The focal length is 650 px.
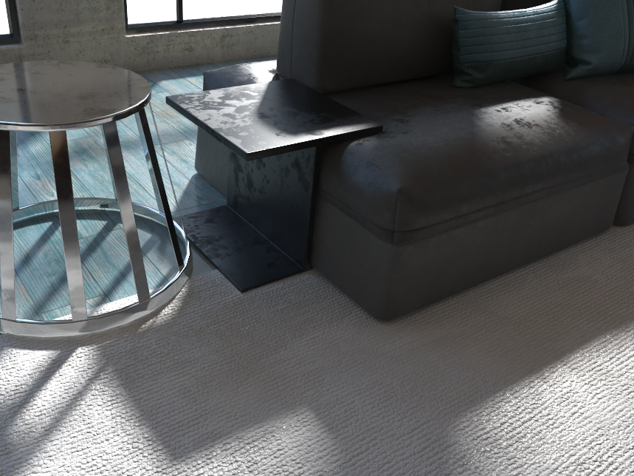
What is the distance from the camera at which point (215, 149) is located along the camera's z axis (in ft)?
6.81

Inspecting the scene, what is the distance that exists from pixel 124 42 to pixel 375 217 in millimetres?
2054

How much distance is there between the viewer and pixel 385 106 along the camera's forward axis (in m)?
1.87

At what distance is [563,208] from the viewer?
1.88 meters

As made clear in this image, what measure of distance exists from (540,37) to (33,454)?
6.17 ft

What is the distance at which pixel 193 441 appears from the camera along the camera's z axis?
1243mm

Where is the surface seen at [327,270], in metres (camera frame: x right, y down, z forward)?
(0.03, 0.09, 1.72)

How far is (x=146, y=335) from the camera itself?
1493mm

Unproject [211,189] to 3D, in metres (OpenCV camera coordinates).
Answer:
(-0.35, -0.16, 2.15)

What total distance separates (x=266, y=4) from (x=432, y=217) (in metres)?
2.38

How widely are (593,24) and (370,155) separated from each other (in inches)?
44.8

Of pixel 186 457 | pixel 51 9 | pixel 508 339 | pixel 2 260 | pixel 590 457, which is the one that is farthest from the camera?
pixel 51 9

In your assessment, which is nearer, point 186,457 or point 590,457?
point 186,457

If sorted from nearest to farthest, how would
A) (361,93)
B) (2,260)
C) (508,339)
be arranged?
1. (2,260)
2. (508,339)
3. (361,93)

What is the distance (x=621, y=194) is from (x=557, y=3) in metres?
0.69

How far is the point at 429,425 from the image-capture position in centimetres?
133

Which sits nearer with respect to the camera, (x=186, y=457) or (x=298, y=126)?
(x=186, y=457)

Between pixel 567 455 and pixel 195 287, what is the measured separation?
933mm

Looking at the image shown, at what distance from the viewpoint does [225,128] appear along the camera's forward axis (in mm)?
1583

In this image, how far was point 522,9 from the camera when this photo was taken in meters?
2.31

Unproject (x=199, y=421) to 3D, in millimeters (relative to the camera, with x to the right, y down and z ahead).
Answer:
(-232, 363, 1287)

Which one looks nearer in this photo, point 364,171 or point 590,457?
point 590,457

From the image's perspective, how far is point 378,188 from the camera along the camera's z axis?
1497 mm
